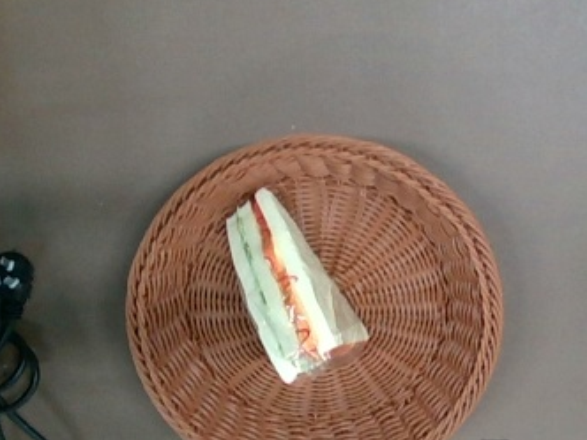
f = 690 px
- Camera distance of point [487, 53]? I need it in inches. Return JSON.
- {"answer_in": 21.1}
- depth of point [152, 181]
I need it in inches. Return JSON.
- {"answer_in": 22.7}
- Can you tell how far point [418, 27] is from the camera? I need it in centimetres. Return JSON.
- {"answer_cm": 53.4}
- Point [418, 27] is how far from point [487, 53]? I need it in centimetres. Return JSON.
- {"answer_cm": 5.9}
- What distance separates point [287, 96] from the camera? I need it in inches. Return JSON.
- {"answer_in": 21.8}
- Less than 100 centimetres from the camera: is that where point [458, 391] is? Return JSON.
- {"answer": true}
